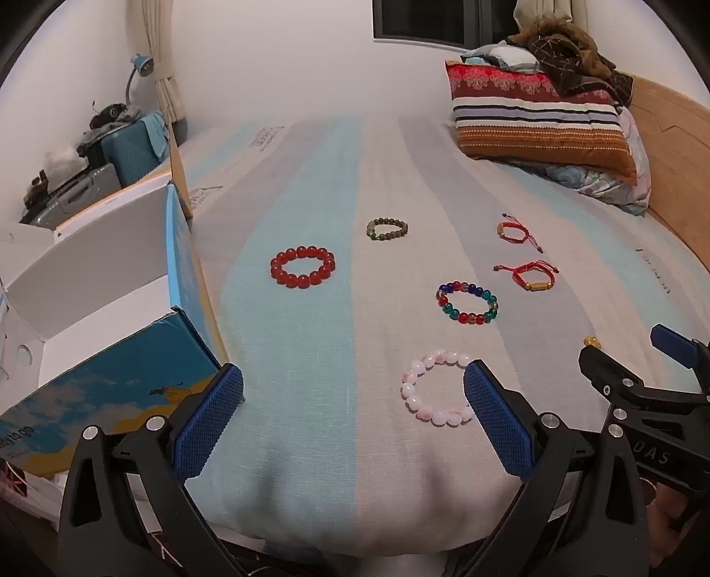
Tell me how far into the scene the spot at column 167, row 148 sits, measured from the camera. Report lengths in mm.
I'd estimate 933 mm.
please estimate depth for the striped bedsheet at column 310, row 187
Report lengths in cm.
Around 52.2 cm.
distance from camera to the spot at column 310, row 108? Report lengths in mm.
The depth is 1024 mm.
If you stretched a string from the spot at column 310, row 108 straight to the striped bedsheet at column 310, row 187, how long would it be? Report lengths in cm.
The distance is about 80.4 cm.
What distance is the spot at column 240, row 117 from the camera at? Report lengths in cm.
103.3 cm, roughly.
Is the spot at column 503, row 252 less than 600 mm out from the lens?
yes
